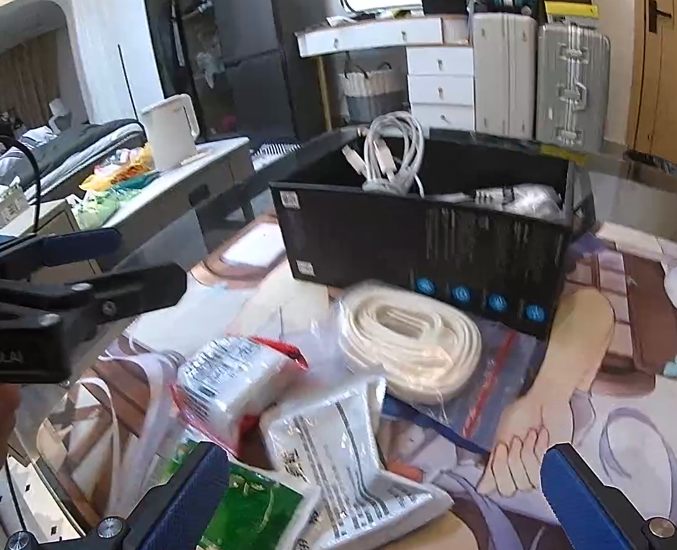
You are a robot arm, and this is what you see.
- range offset the surface at [181, 147] behind the surface at [267, 418]: 91.6 centimeters
- viewer distance to the surface at [167, 461]: 16.4 centimeters
- the surface at [133, 393] observed depth: 20.7 centimeters
- depth at the surface at [381, 310]: 20.7 centimeters
- line length the surface at [59, 341] to the surface at [167, 461]: 10.8 centimeters
- distance camera to the surface at [227, 431]: 15.5 centimeters
